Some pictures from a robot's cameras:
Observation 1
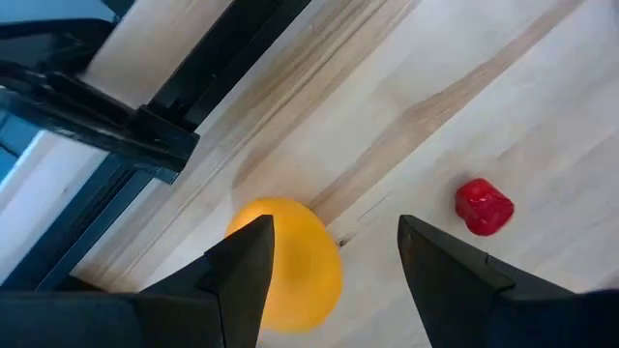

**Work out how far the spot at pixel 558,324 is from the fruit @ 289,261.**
0.108 m

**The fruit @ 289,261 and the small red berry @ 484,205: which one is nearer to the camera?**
the fruit

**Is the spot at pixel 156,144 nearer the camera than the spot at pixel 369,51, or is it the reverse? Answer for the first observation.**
the spot at pixel 156,144

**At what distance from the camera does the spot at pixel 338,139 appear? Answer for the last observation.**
0.154 m

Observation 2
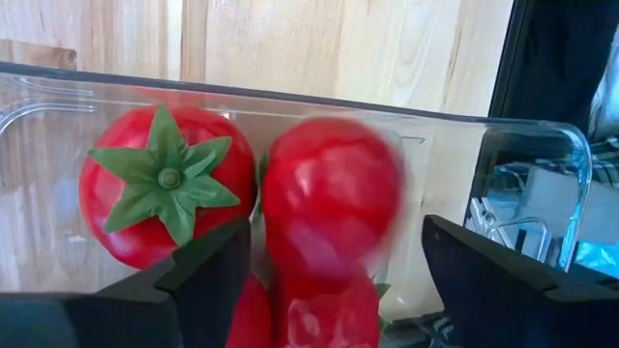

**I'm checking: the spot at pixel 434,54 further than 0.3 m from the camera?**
no

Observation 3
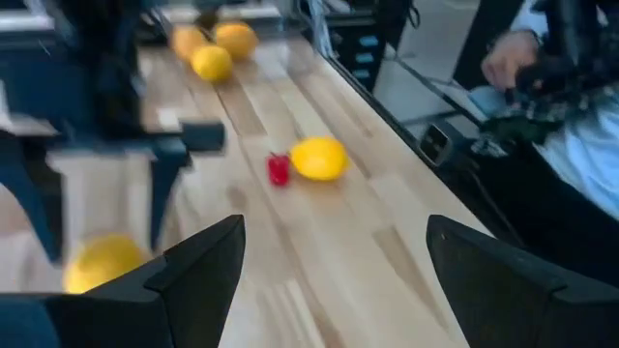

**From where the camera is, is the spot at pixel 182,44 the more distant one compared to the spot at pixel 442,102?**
no

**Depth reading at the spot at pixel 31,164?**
0.206 m

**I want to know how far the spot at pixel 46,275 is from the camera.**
0.264 m

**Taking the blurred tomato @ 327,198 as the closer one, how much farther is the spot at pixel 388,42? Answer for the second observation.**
0.099 m

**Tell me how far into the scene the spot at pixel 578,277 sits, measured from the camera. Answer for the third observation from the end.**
0.240 m

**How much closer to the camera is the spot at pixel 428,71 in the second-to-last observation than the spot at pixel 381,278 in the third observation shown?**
0.081 m

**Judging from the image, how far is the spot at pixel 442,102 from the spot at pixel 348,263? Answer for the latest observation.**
2.110 m

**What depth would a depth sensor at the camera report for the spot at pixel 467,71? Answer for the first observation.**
0.148 m

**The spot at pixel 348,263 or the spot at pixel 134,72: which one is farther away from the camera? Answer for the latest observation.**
the spot at pixel 348,263

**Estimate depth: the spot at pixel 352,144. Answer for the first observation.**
0.156 m

